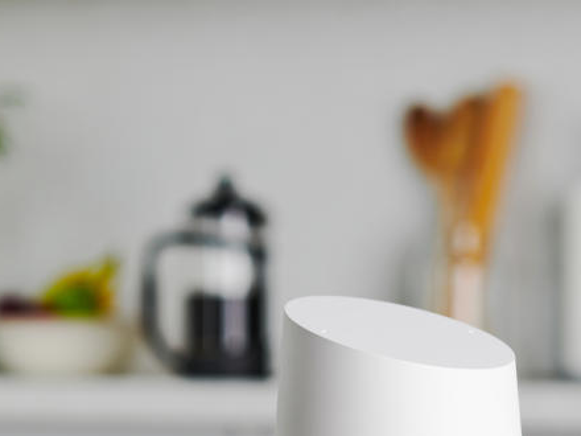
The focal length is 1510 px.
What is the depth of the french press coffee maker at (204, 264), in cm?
240.2
